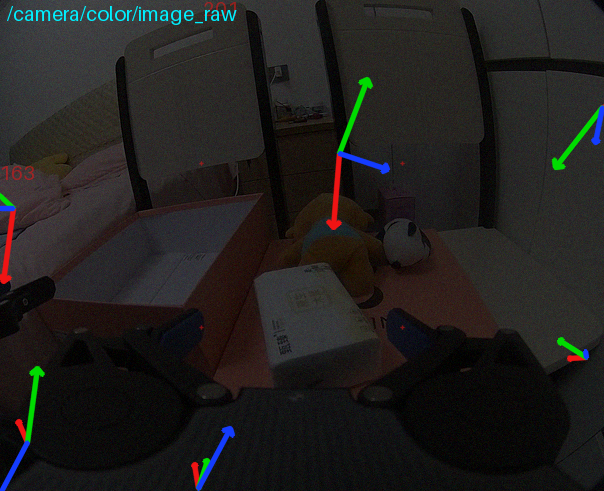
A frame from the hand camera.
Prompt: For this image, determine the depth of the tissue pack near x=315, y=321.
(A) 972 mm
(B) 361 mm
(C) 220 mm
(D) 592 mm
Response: C

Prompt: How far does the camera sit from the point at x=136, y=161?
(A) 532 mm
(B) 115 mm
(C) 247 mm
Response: A

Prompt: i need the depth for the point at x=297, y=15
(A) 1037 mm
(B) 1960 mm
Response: A

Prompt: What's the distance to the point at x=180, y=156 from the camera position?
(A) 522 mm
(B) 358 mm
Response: A

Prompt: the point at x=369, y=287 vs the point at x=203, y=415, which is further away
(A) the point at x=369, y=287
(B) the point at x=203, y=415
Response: A

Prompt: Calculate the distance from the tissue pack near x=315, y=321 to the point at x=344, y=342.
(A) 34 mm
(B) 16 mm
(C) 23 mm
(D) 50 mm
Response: A

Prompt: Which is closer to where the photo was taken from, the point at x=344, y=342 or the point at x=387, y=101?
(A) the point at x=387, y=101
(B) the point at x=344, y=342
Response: B

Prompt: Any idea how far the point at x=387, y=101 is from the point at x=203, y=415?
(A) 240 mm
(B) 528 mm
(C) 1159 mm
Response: B

